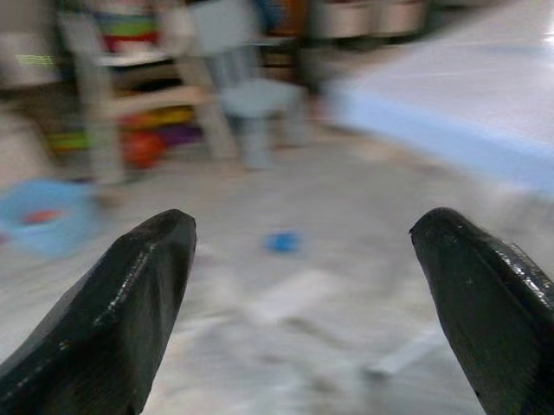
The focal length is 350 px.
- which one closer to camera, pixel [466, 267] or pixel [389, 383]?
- pixel [466, 267]
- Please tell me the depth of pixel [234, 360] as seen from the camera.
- 89.0 centimetres
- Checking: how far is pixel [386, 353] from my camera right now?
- 88.3 centimetres
